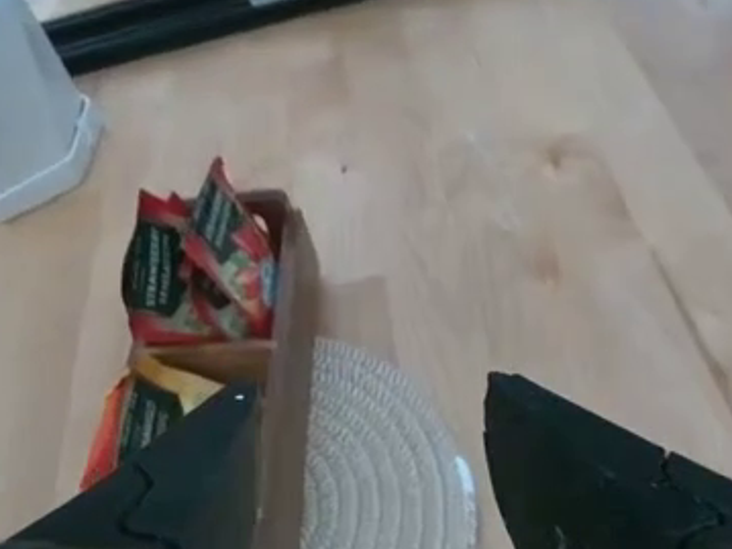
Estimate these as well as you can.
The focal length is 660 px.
How much do the fingers need to go left or right to get in line with the wooden tray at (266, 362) in millimetres? No need to be exact. Positive means right.
Answer:
-29
After going 100 millimeters forward, am I still short of the wooden tray? (Y/N)
Answer:
Y.
